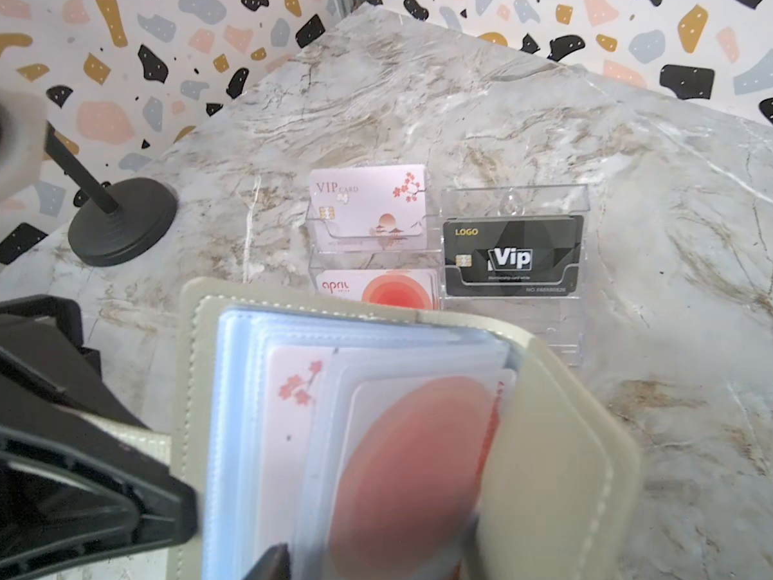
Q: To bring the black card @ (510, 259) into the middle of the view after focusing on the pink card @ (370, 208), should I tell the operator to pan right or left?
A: Right.
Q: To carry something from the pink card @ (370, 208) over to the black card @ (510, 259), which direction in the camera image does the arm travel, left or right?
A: Right.
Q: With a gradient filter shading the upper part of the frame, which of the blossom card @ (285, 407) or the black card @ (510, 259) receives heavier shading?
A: The black card.
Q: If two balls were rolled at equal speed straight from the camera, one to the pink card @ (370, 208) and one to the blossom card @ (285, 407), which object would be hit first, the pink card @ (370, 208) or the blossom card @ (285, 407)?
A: The blossom card.
